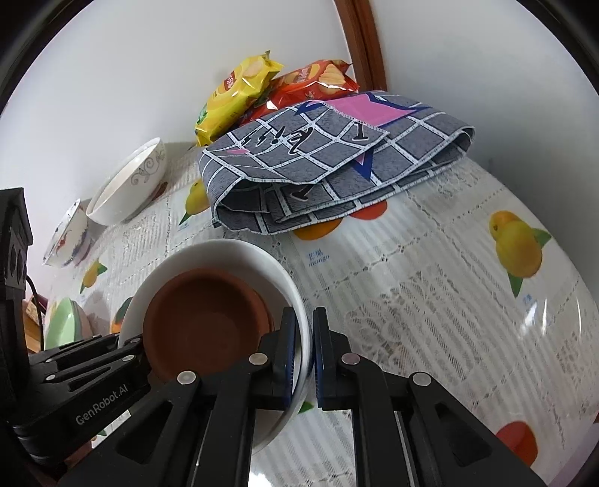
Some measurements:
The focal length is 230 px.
Please tell me the depth of the fruit-print tablecloth near [431, 300] as seen from the camera.
A. 13.3 cm B. 7.7 cm
Answer: A.
From this vantage point, how far off is the brown dishes near [206, 318]?
A. 7.7 cm B. 12.2 cm C. 19.3 cm D. 4.9 cm
Answer: B.
Can you tell how far the surface at [198, 221] is from the camera?
A. 38.3 cm B. 24.1 cm C. 60.7 cm
Answer: B.
Measured from the camera, is the surface at [244, 277] farther than the surface at [248, 210]?
A. No B. Yes
Answer: A.
